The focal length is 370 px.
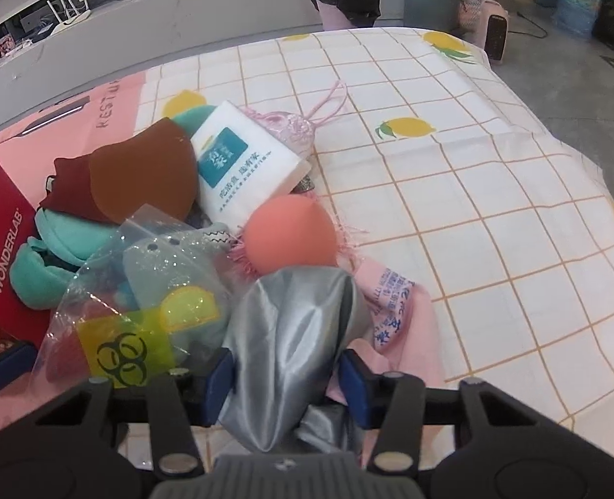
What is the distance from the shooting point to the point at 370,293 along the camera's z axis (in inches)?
7.74

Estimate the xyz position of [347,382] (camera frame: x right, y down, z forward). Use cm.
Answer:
(1.5, 4.7, 12.4)

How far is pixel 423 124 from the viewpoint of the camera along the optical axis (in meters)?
0.292

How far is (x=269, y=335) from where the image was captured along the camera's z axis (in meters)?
0.153

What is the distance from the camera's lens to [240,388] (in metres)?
0.142

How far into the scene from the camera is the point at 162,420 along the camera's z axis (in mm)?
71

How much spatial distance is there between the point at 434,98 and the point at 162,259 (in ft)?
0.921

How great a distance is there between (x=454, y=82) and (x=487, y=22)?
1078mm

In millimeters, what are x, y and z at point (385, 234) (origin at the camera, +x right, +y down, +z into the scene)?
(51, -10, 233)

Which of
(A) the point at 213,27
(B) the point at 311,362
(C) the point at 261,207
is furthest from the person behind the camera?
(A) the point at 213,27

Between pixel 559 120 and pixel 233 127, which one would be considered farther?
pixel 559 120

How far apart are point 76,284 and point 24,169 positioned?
0.287 metres

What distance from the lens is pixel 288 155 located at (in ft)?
0.731

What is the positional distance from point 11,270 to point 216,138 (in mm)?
169

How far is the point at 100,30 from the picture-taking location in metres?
1.161

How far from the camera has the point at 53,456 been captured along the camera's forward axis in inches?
1.93

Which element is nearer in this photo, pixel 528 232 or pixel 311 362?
pixel 311 362

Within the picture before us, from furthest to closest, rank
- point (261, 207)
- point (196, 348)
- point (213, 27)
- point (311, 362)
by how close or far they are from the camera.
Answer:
point (213, 27) > point (261, 207) > point (196, 348) > point (311, 362)

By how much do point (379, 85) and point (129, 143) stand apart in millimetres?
239

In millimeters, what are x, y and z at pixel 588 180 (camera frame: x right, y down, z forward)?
(247, -64, 247)

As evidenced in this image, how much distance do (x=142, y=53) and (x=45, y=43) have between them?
1.541 ft

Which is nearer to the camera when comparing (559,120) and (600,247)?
(600,247)

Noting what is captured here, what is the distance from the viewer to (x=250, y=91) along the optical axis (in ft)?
1.125
